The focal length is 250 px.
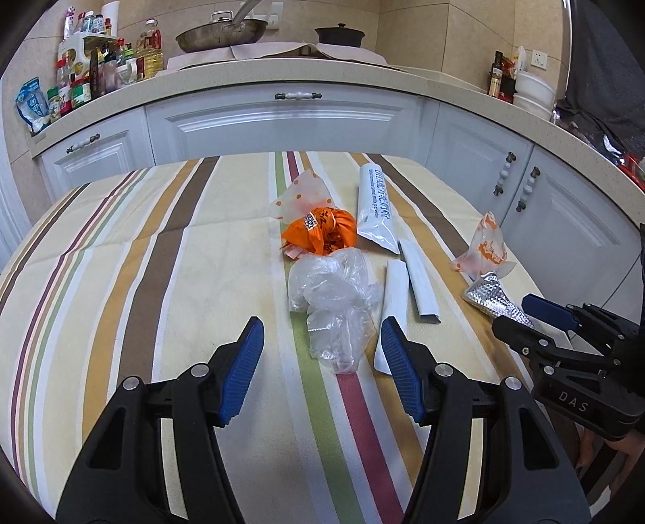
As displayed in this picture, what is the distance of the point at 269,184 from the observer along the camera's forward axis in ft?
0.980

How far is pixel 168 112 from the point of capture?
437 mm

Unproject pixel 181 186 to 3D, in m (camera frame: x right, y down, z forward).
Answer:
(-0.197, -0.103, 0.294)

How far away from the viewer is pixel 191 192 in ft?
0.923

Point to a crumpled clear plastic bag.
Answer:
(334, 298)

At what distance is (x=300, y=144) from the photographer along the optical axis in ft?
2.051

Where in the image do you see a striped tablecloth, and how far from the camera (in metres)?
(161,262), 0.186 metres

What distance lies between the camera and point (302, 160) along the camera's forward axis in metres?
0.368

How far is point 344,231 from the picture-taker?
0.601 ft

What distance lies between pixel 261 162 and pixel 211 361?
0.334m

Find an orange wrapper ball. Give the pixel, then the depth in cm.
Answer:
(322, 236), 18.0 cm

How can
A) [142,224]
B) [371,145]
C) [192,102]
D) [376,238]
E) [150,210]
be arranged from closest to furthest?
1. [376,238]
2. [142,224]
3. [150,210]
4. [192,102]
5. [371,145]

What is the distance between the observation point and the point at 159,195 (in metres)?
0.276

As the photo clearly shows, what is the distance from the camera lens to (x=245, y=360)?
9.5cm

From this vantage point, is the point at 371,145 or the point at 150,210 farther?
the point at 371,145

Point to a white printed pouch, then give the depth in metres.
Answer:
[377,210], 0.227 metres

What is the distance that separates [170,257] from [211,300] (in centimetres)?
7.0

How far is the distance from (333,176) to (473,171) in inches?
18.70

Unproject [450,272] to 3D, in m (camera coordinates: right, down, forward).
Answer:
(0.113, 0.010, 0.202)

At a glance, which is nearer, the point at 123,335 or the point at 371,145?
the point at 123,335
